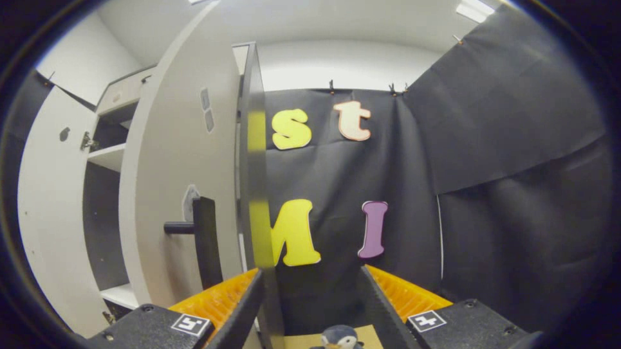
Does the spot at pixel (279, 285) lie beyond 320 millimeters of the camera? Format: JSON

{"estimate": true}

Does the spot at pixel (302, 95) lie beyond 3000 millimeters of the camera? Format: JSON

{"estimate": false}

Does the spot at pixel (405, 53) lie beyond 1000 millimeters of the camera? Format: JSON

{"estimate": true}

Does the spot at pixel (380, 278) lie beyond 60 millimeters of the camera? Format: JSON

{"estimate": true}

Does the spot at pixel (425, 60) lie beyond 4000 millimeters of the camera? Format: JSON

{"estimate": false}

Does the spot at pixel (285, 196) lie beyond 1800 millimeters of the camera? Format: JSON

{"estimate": false}

